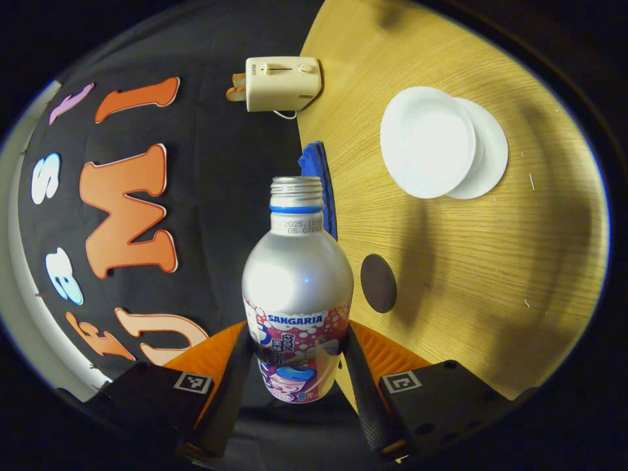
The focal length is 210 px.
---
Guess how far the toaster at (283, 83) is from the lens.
12.4 in, roughly.
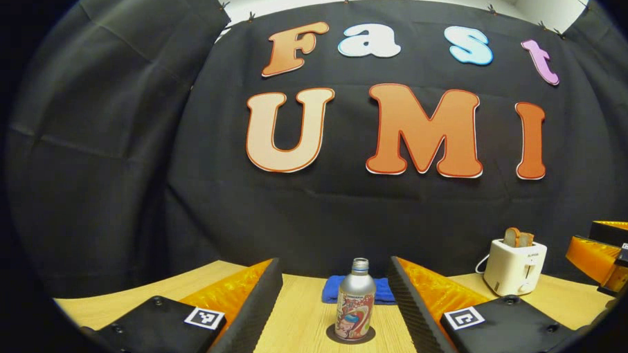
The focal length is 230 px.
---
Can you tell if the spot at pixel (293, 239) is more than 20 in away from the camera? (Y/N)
N
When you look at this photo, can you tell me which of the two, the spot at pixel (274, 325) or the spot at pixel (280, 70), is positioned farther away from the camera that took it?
The spot at pixel (280, 70) is the farther one.
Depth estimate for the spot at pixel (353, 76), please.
Approximately 14.0 in.
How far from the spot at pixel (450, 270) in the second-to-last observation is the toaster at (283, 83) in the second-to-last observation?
Straight line: 17.8 in.
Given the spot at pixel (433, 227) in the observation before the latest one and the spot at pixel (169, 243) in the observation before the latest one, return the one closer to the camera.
The spot at pixel (433, 227) in the observation before the latest one is nearer.
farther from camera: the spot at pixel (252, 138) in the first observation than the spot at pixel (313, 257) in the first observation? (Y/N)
Y
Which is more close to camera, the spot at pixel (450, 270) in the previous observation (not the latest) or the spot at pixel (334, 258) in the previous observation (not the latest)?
I'd say the spot at pixel (334, 258) in the previous observation (not the latest).
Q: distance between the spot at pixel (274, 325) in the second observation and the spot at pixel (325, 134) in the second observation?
Straight line: 11.9 in.
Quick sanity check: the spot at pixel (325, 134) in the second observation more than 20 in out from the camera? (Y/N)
N
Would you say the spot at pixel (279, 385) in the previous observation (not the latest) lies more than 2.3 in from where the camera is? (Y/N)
Y
